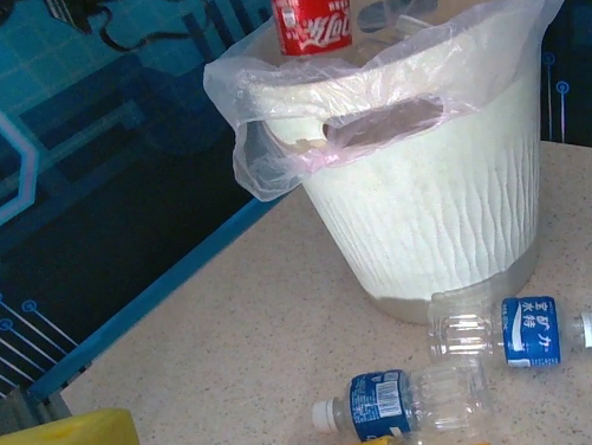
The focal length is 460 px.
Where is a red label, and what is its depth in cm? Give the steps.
Pixel: (311, 18)
Edge pixels: (277, 26), (348, 16)
Span in pixels = sqrt((348 - 277)^2 + (26 - 16)^2) = 72 px
Physical span ≈ 5.4 cm
Distance = focal length * physical span / span in pixels = 460 * 5.4 / 72 = 34.5 cm
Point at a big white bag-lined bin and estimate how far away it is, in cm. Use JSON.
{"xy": [450, 195], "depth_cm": 37.7}
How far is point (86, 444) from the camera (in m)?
0.078
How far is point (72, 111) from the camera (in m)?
0.610
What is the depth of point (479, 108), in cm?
32.4
